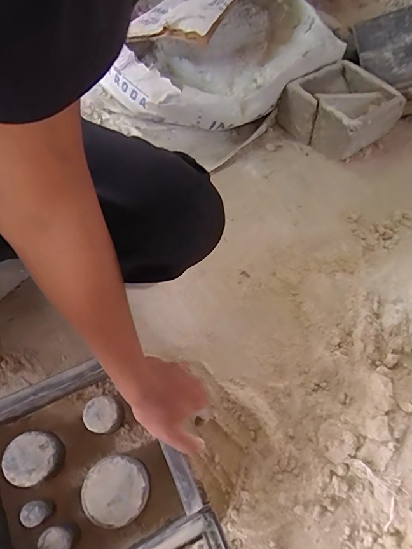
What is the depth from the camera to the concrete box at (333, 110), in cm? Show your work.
Edge pixels: (291, 82), (384, 136)
Real size parallel to the image plane: about 25.0 cm
Size in the image = sqrt((384 - 291)^2 + (136 - 82)^2) = 108 px
Focal length: about 370 px
Depth = focal length * real size / size in the image = 370 * 25.0 / 108 = 85.6 cm
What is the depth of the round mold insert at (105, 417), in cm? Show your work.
Edge pixels: (81, 415), (124, 415)
Real size parallel to the image plane: about 5.6 cm
Size in the image = 124 - 81 = 43 px
Depth = focal length * real size / size in the image = 370 * 5.6 / 43 = 48.2 cm
